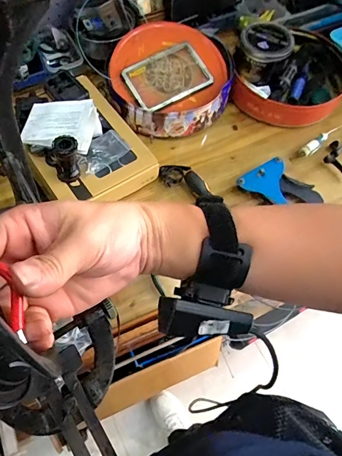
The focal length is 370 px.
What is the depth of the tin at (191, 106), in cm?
86.4
